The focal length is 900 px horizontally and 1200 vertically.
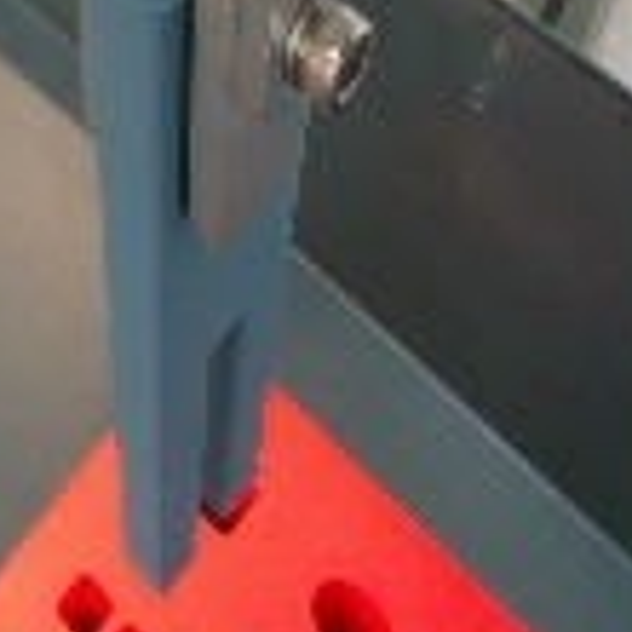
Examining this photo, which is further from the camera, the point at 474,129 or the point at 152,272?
the point at 474,129

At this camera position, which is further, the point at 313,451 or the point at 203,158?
the point at 313,451

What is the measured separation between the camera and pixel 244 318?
197mm

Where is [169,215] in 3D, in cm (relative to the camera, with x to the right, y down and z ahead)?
(-2.5, -1.3, 14.9)

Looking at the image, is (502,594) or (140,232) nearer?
(140,232)

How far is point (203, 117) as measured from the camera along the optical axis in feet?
0.44

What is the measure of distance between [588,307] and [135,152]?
0.34 meters

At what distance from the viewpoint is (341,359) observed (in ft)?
1.63

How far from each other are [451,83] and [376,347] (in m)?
0.12

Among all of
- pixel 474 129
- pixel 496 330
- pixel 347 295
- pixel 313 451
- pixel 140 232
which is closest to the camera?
pixel 140 232

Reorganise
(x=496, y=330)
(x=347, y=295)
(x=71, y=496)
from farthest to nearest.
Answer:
(x=347, y=295)
(x=496, y=330)
(x=71, y=496)

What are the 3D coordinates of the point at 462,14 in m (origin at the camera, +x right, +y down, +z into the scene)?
(0.065, -0.103, 0.426)

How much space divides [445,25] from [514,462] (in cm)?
17.3

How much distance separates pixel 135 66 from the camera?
0.13m

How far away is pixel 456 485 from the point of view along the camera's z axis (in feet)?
1.56

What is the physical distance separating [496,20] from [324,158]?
0.11 meters

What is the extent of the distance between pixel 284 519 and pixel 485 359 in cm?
14.1

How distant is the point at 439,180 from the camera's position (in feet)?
1.51

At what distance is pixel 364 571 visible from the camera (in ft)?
1.29

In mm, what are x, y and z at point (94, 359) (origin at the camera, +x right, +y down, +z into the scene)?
(-117, 17, 467)

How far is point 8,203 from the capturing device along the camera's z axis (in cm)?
49.8

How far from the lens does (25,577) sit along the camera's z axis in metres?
0.36
